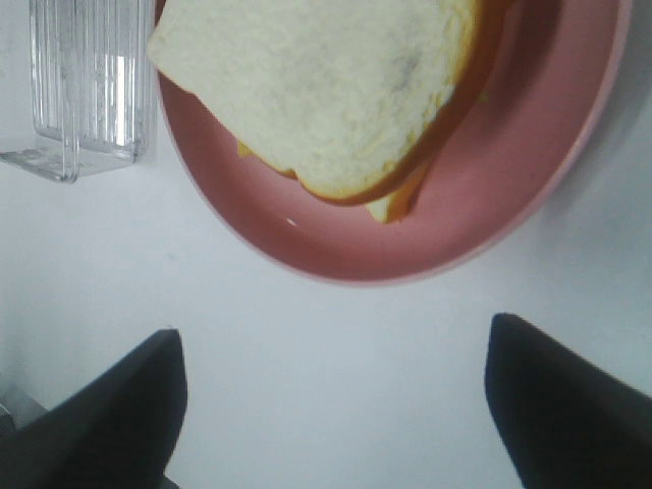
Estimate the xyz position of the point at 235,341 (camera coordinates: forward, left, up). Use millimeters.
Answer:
(298, 53, -67)

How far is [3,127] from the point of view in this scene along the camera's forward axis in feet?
1.224

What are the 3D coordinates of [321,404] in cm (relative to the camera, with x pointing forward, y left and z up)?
(27.1, 0.3, -9.5)

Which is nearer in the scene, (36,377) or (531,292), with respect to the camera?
(531,292)

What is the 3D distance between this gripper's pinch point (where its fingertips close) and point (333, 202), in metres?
0.073

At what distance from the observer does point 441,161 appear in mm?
207

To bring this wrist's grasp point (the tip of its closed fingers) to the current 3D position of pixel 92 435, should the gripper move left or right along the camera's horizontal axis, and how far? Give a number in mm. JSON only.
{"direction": "left", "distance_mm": 35}

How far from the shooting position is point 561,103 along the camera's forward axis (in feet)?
0.570

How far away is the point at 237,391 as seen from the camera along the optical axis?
30.6cm

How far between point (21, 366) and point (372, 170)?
43.9cm

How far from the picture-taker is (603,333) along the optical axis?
0.629ft

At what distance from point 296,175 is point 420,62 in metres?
0.059

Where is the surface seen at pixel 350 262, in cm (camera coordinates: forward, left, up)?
(22.3, -1.1, -1.6)

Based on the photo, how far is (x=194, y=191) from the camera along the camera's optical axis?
0.293m

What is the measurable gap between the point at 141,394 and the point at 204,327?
22.1cm

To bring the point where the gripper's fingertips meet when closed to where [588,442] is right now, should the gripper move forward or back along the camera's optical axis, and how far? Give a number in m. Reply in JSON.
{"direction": "back", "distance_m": 0.042}

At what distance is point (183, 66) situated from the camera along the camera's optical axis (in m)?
0.204

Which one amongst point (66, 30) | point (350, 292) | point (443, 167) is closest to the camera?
point (443, 167)

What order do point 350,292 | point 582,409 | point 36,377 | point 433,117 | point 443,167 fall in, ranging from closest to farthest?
point 582,409, point 433,117, point 443,167, point 350,292, point 36,377

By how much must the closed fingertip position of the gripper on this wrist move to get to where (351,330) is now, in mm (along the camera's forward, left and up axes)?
(131, -12, -20)

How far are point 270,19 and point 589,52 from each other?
0.339 ft

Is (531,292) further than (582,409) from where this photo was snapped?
Yes

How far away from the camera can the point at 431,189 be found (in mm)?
212

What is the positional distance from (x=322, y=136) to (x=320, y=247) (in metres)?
0.072

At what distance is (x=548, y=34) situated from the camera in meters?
0.175

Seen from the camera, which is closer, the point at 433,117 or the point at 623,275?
the point at 433,117
